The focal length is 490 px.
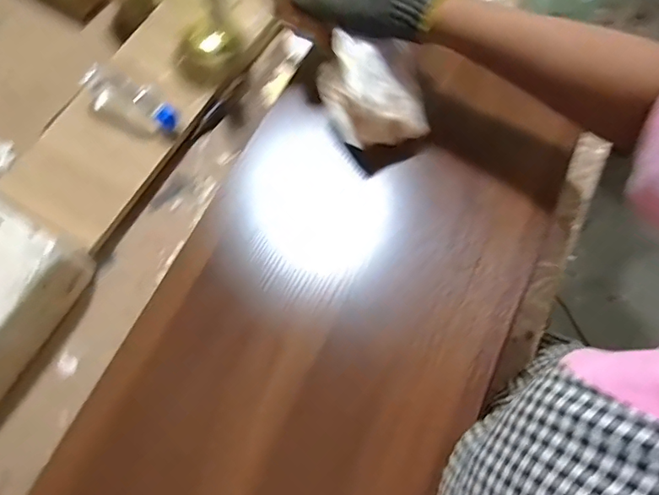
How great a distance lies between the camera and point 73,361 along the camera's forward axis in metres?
0.615

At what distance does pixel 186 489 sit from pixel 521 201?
435 millimetres

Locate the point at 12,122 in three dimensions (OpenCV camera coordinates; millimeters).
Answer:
(-476, -188, 723)

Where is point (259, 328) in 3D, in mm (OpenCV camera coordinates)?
(-81, 93, 565)

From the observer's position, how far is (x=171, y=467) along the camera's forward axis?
48.4 centimetres

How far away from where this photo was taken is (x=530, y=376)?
1.827 ft

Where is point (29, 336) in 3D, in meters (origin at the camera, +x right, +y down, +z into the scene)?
(-0.349, 0.104, 0.562)

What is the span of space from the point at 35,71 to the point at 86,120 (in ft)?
0.370

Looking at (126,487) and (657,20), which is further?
(657,20)

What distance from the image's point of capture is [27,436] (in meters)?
0.581

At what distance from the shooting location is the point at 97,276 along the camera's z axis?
0.658 metres

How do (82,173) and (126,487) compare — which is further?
(82,173)

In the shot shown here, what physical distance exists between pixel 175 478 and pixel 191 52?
1.950ft

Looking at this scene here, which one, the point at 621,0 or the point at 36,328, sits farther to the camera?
the point at 621,0

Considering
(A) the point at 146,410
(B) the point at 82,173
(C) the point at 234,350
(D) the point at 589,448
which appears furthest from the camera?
(B) the point at 82,173

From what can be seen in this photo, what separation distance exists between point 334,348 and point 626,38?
397mm

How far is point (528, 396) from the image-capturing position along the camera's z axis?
310 millimetres

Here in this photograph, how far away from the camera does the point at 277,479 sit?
515 millimetres

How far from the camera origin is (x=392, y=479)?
1.713 feet

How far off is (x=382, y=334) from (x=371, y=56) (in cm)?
29.3

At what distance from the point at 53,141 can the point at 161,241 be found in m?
0.236

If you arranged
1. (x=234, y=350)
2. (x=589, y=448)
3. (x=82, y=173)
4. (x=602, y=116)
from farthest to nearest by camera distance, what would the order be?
(x=82, y=173), (x=234, y=350), (x=602, y=116), (x=589, y=448)

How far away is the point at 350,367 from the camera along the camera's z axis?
558 mm
